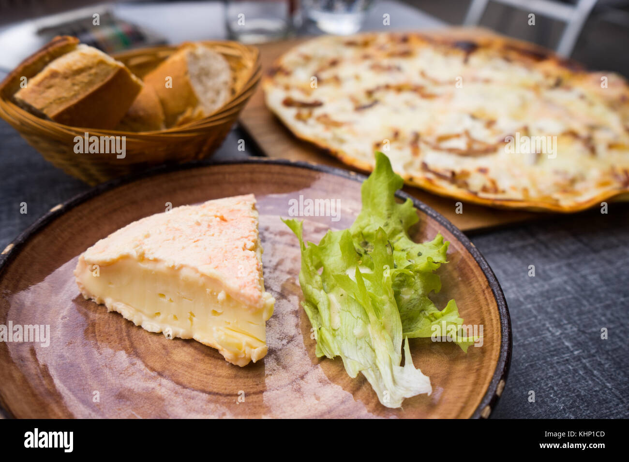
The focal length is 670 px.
Q: Please work out how wide the wedge of cheese is. (Unit: cm) Digits only.
A: 5.9
Q: Looking at this photo, is the wooden serving board or the frilly lettuce farther from where the picture was taken?
A: wooden serving board
Q: how far away is the wedge of cheese from the camera in this shot
(Unit: cm) Digits only.
A: 27.8
